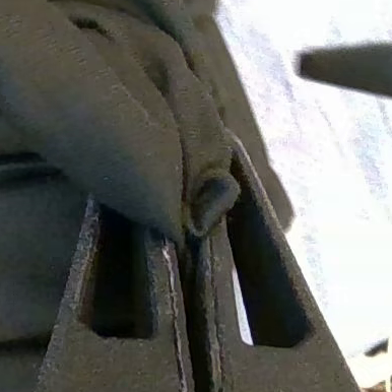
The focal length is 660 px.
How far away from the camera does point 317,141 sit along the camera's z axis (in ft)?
1.397

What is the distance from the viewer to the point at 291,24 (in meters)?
0.419

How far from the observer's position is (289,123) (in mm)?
416

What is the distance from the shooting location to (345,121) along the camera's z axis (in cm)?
43.9

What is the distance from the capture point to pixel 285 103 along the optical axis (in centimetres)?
41.5

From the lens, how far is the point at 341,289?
17.31 inches

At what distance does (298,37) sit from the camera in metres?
0.422
